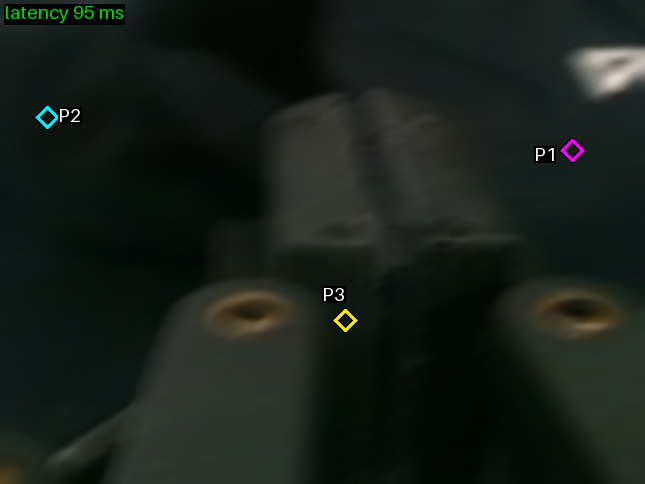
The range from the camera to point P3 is 8.2 centimetres.
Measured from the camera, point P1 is 23.8 centimetres away.
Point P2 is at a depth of 20.8 centimetres.
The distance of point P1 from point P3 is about 17.1 centimetres.
